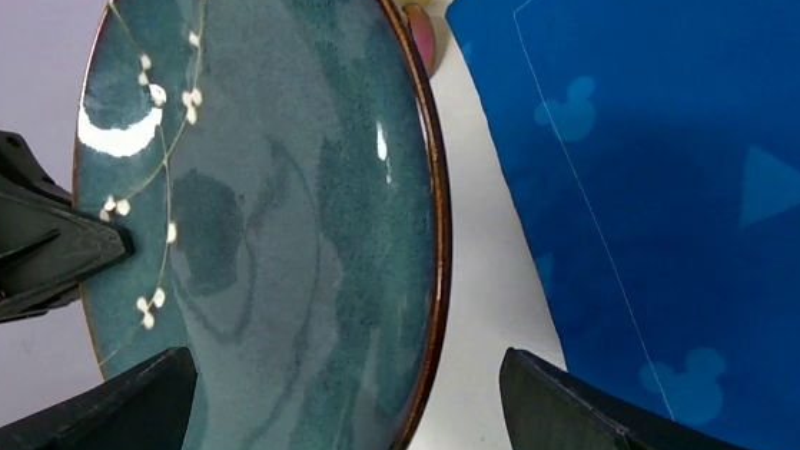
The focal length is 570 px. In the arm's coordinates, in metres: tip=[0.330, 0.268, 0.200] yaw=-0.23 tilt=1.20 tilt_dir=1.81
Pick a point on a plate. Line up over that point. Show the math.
Plate: at (258, 138)
Spot straight below the gripper: (358, 357)
Error right in the picture ≈ -0.037 m
Error up in the picture ≈ 0.070 m
Picture right, in the arm's axes = (cos(yaw), sin(yaw)) = (cos(-0.23), sin(-0.23)) = (0.974, -0.228)
Picture up, in the arm's axes = (-sin(yaw), cos(yaw)) = (0.228, 0.974)
Move = error right · picture right + error up · picture up = -0.037 · (0.974, -0.228) + 0.070 · (0.228, 0.974) = (-0.020, 0.077) m
Goal = tip + move = (0.330, 0.268) + (-0.020, 0.077) = (0.310, 0.345) m
Distance to move = √((-0.020)² + 0.077²) = 0.080 m
Lined up to begin with (within 0.02 m)? 0.080 ≥ 0.02, so no
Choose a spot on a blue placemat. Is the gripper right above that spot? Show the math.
Blue placemat: at (637, 65)
Spot straight below the gripper: (358, 357)
Error right in the picture ≈ 0.003 m
Error up in the picture ≈ 0.144 m
Picture right, in the arm's axes = (cos(yaw), sin(yaw)) = (cos(-0.23), sin(-0.23)) = (0.974, -0.228)
Picture up, in the arm's axes = (-sin(yaw), cos(yaw)) = (0.228, 0.974)
Move = error right · picture right + error up · picture up = 0.003 · (0.974, -0.228) + 0.144 · (0.228, 0.974) = (0.036, 0.140) m
Goal = tip + move = (0.330, 0.268) + (0.036, 0.140) = (0.366, 0.408) m
Distance to move = √(0.036² + 0.140²) = 0.145 m
Lined up (within 0.02 m)? 0.145 ≥ 0.02, so no
